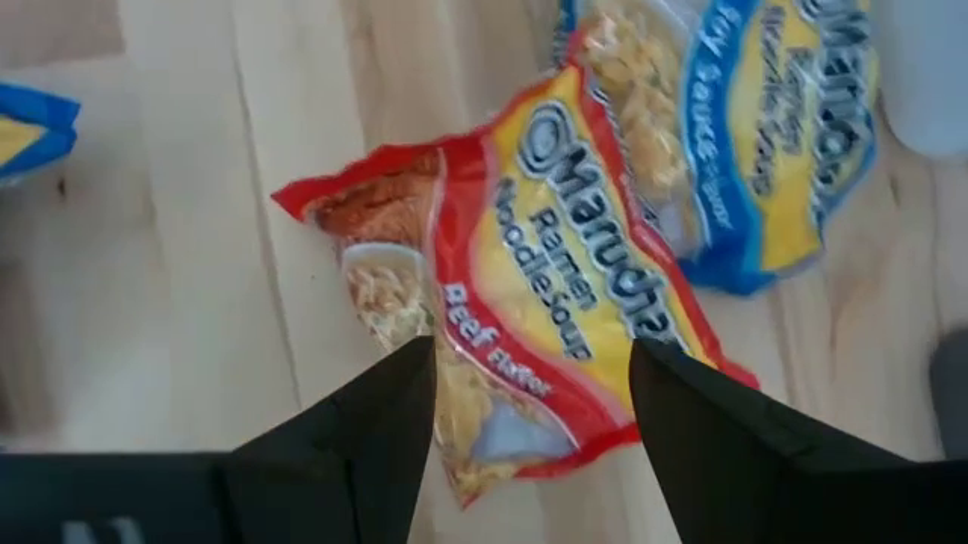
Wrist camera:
As seen in this image, should the gripper go up or down to move away from the blue packet at column 741, row 138?
down

Would the gripper's fingertips need to travel more than 3 cm in a straight line to reach the red beef packet at column 515, row 324? Answer yes or no.
yes

Based on this photo, does the end effector appear right of the blue packet at column 741, row 138? Answer yes or no.
no

